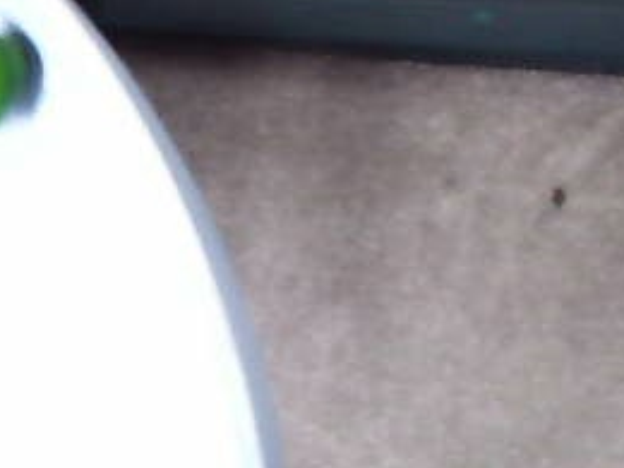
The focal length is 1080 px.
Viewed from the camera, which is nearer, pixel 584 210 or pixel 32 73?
pixel 32 73

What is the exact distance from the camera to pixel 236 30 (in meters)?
0.259

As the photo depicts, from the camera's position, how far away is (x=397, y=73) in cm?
24.6

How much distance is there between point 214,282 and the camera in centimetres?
11.5

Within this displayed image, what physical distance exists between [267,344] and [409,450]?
0.138 feet

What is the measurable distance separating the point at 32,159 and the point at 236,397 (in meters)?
0.058

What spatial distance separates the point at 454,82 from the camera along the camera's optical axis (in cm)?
24.0

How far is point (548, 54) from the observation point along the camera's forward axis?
22.7 centimetres

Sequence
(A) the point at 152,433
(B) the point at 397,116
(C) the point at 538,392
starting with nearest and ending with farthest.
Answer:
(A) the point at 152,433 < (C) the point at 538,392 < (B) the point at 397,116

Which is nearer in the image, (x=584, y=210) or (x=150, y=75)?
(x=584, y=210)

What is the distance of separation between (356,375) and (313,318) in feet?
0.056

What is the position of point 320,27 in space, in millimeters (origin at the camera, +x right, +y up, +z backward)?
(2, 47, -250)

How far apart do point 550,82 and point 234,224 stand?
0.079 m

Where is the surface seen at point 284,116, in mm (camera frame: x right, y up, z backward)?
(-7, 28, -257)

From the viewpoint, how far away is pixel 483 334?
0.230m

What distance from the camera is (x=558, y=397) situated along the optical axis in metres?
0.222

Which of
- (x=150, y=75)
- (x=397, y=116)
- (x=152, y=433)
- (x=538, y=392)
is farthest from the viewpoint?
(x=150, y=75)

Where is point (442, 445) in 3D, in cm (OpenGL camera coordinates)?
(2.8, -4.5, -23.0)

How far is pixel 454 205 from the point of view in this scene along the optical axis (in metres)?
0.236

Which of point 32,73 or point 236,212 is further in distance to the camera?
point 236,212

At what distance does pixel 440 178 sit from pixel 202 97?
6.5 centimetres

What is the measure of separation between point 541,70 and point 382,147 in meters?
0.038

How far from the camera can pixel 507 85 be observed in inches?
9.25
